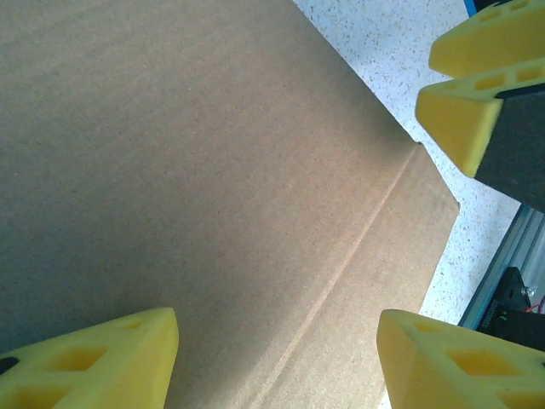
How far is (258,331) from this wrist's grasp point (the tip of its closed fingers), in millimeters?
17

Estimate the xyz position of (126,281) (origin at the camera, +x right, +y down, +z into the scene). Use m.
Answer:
(-0.040, 0.021, 0.091)

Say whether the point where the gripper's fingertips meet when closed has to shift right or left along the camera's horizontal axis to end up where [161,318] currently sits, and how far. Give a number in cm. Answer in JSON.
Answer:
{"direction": "left", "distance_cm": 2.9}

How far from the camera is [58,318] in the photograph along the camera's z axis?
0.269 ft

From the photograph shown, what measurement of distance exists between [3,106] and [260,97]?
7.8 cm

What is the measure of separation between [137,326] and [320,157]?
91mm

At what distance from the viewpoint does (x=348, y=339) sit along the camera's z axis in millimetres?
126

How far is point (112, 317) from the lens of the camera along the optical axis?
8.8cm

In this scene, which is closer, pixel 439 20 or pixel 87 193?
pixel 87 193

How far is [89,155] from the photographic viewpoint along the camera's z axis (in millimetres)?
92

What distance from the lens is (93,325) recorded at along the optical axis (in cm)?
8.6

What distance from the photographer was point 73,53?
94 mm

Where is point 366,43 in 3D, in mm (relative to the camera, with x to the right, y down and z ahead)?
(89, -151, 311)

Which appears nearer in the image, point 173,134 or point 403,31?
point 173,134

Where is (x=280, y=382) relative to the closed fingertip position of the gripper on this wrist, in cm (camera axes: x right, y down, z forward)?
(0.1, 2.4, 1.5)

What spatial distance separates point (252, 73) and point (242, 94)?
0.011 metres

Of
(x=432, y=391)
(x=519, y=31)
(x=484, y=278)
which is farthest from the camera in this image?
(x=484, y=278)

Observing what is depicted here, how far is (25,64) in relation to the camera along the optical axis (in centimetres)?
8.7

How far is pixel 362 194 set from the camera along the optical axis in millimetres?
144

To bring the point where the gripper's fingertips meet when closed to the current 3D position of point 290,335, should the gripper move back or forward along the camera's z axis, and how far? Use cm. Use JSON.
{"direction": "forward", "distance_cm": 2.1}

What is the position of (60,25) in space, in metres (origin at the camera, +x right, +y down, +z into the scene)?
(-0.060, -0.051, 0.093)

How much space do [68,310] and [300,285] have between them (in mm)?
72

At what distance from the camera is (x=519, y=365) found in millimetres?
62

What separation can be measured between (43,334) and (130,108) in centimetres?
6.5

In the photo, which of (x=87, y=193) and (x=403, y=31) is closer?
(x=87, y=193)

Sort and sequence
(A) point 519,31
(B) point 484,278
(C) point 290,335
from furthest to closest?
(B) point 484,278 → (A) point 519,31 → (C) point 290,335
